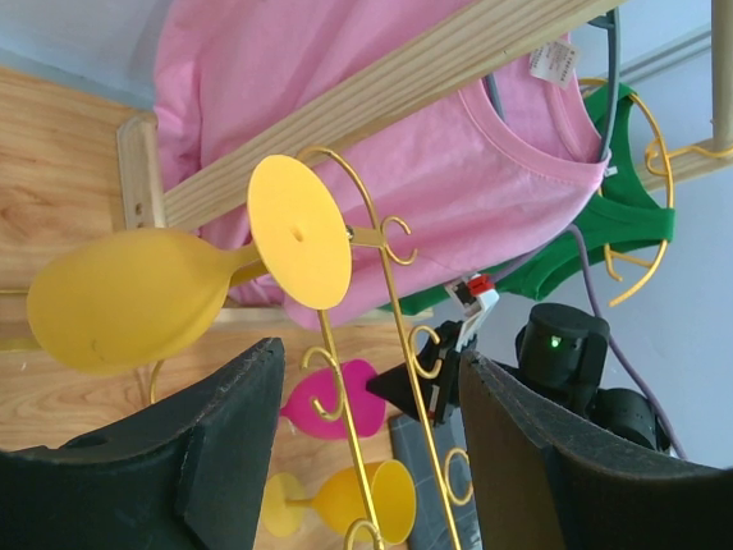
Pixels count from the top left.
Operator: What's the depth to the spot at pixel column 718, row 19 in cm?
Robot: 37.2 cm
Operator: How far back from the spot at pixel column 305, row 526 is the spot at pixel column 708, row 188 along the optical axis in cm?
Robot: 13.1 cm
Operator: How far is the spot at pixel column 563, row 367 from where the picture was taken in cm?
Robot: 42.6 cm
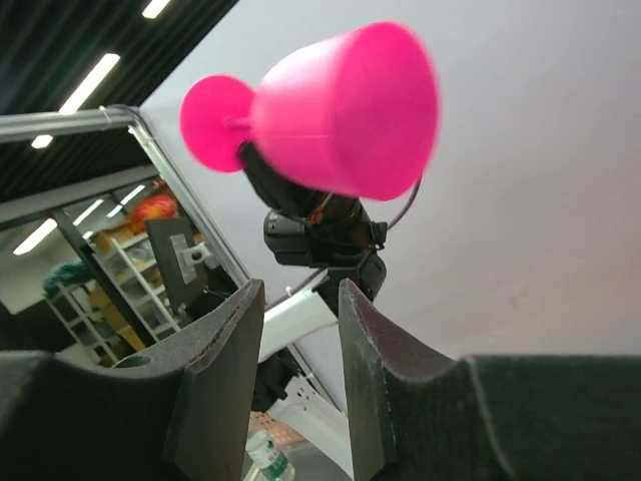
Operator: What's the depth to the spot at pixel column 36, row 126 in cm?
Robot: 66.2 cm
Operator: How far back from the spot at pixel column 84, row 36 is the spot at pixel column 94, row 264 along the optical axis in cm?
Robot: 169.5 cm
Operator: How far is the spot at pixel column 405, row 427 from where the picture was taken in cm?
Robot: 5.4 cm
